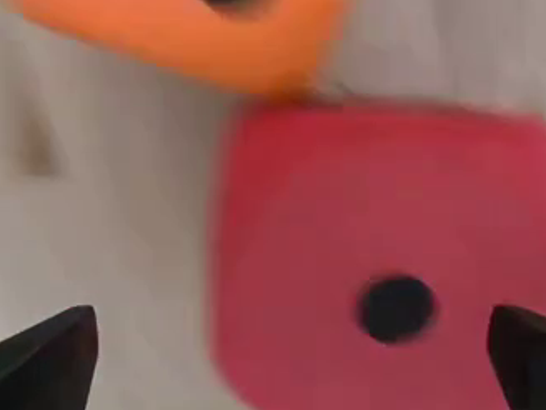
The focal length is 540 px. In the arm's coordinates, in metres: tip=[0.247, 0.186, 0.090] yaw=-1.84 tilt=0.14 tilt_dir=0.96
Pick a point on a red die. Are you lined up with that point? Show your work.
Red die: pixel (390, 269)
Spot straight below the gripper: (295, 296)
Offset right in the picture ≈ 0.021 m
Offset up in the picture ≈ 0.008 m
Picture right, in the arm's axes = (cos(yaw), sin(yaw)) = (cos(-1.84), sin(-1.84)) = (-0.266, -0.964)
Picture up, in the arm's axes = (-sin(yaw), cos(yaw)) = (0.964, -0.266)
Move = offset right · picture right + offset up · picture up = 0.021 · (-0.266, -0.964) + 0.008 · (0.964, -0.266) = (0.002, -0.022) m
New position = tip + move = (0.247, 0.186) + (0.002, -0.022) = (0.249, 0.164) m
Length of the move = √(0.002² + (-0.022)²) = 0.022 m
Lined up (within 0.02 m)? 0.022 ≥ 0.02, so no
